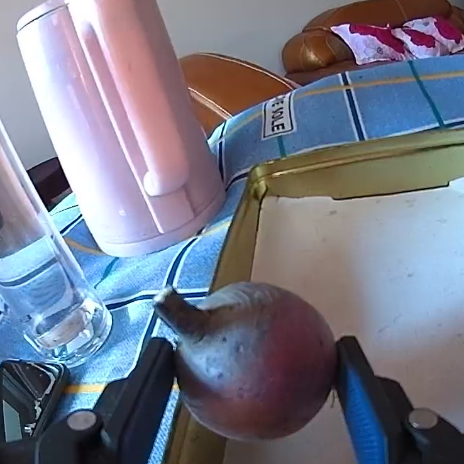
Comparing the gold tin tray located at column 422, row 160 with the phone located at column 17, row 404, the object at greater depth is the gold tin tray.
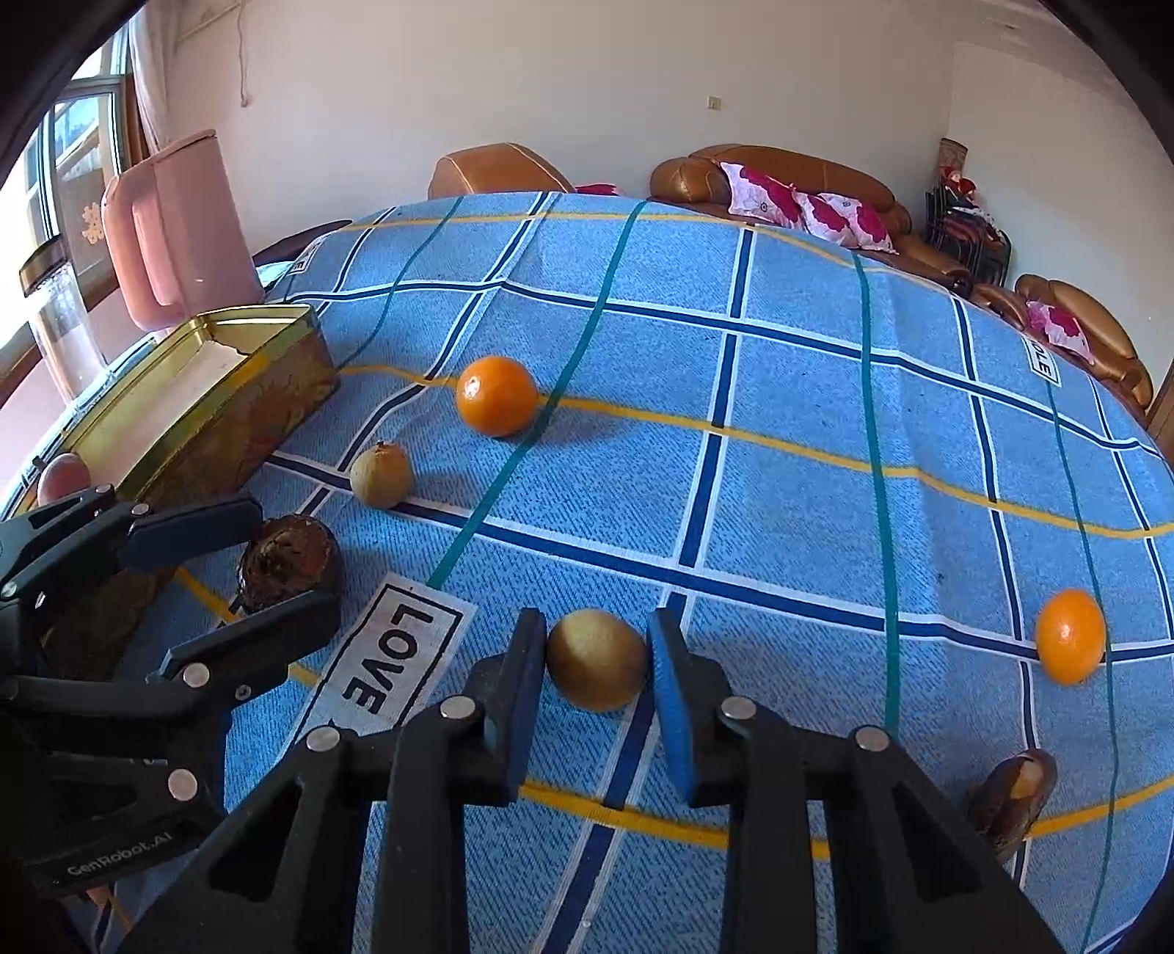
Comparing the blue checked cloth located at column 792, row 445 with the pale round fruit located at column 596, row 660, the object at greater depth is the blue checked cloth.
